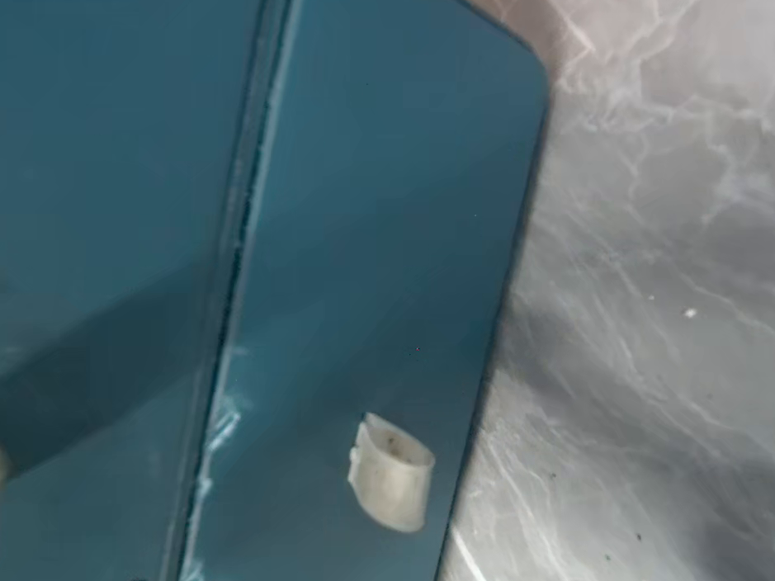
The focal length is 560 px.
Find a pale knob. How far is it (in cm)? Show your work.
Position in the image: (390, 473)
Endpoints: (380, 524), (397, 427)
Apparent span = √((397 - 380)² + (524 - 427)²) = 98 px
Actual span ≈ 1.9 cm
Depth = focal length · actual span / apparent span = 560 · 1.9 / 98 = 10.9 cm
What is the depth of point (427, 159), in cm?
12.0
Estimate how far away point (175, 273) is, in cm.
9.4
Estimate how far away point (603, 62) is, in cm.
13.2
